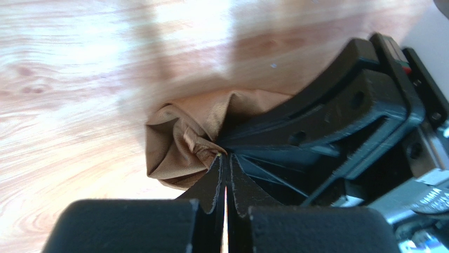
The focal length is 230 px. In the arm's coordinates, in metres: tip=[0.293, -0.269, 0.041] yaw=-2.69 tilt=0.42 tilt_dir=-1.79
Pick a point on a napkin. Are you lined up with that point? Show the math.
Napkin: at (179, 142)
Where the gripper would land: (215, 132)
Error right in the image ≈ -0.029 m
Error up in the image ≈ 0.005 m, after correcting for the viewing angle (in raw pixels, the point is below the landing spot)
Image right, in the arm's axes = (cos(yaw), sin(yaw)) = (cos(-2.69), sin(-2.69)) = (-0.900, -0.436)
Image up, in the arm's axes = (-sin(yaw), cos(yaw)) = (0.436, -0.900)
Move = error right × image right + error up × image up = -0.029 × (-0.900, -0.436) + 0.005 × (0.436, -0.900) = (0.028, 0.008) m
Target = tip + move = (0.293, -0.269) + (0.028, 0.008) = (0.321, -0.261) m
Distance to move = √(0.028² + 0.008²) = 0.029 m
Lined up (within 0.02 m)? 0.029 ≥ 0.02, so no
